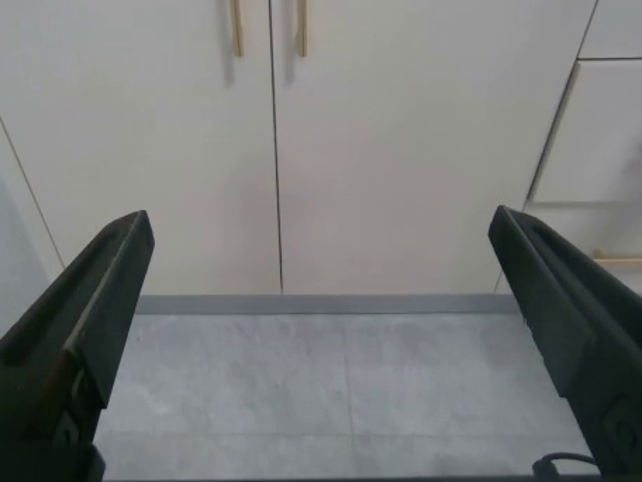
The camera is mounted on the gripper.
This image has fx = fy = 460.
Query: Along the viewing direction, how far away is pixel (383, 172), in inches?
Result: Close to 28.9 in.
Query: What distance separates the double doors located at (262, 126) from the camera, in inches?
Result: Maybe 26.4 in.
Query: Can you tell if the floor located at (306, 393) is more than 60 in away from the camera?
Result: Nope.
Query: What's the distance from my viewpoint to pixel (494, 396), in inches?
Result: About 34.4 in.
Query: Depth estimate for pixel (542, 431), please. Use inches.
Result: Maybe 32.6 in.
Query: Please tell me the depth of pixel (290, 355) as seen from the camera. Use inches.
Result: About 36.2 in from the camera.
